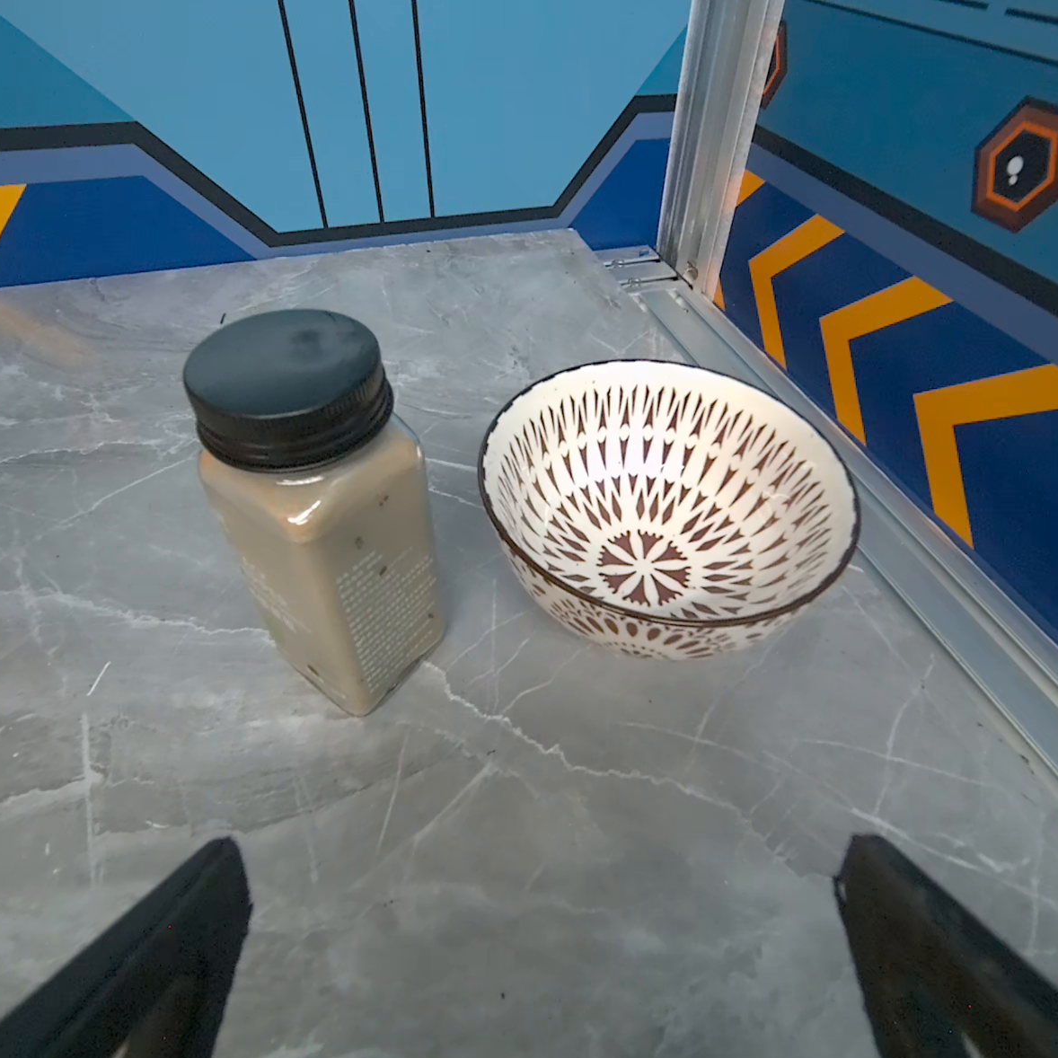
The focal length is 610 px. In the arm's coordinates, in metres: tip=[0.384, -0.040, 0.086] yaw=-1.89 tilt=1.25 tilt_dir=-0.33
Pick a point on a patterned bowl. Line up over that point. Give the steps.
Patterned bowl: at (671, 504)
Going straight down, the gripper lands at: (526, 978)
Gap right in the image ≈ 0.053 m
Gap up in the image ≈ 0.138 m
Image right, in the arm's axes = (cos(yaw), sin(yaw)) = (cos(-1.89), sin(-1.89)) = (-0.314, -0.949)
Image up, in the arm's axes = (-sin(yaw), cos(yaw)) = (0.949, -0.314)
Move = gap right × image right + gap up × image up = 0.053 × (-0.314, -0.949) + 0.138 × (0.949, -0.314) = (0.114, -0.094) m
Goal = tip + move = (0.384, -0.040) + (0.114, -0.094) = (0.498, -0.134) m
Distance to move = √(0.114² + (-0.094)²) = 0.148 m
Lined up before moving (within 0.02 m)? 0.148 ≥ 0.02, so no
